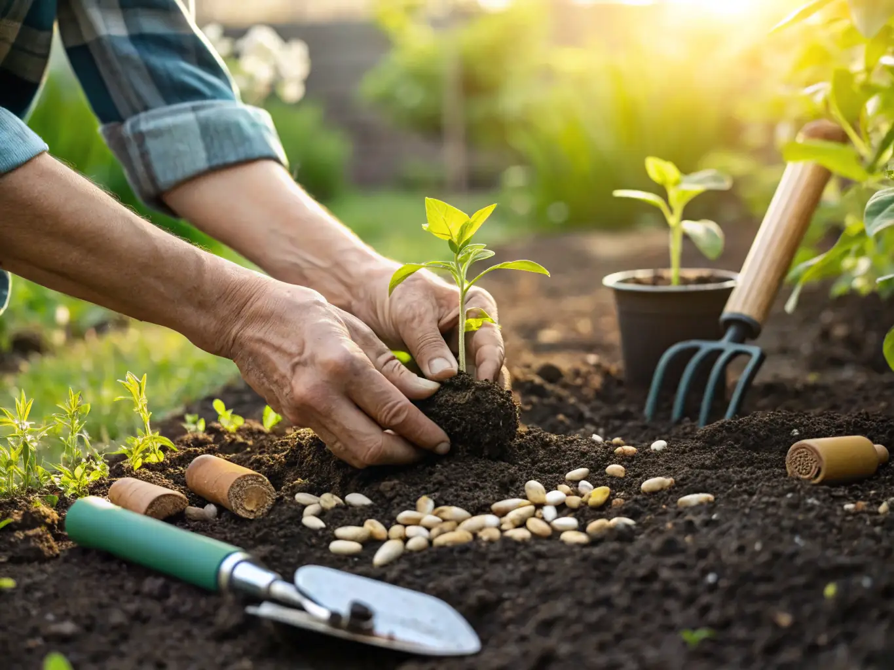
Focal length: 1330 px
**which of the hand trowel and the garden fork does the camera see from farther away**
the garden fork

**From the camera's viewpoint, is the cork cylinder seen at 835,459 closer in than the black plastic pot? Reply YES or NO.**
YES

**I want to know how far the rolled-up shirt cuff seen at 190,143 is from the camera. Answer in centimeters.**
approximately 108.8 cm

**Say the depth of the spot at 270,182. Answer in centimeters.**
approximately 109.8 cm

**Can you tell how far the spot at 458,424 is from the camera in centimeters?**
approximately 92.0 cm

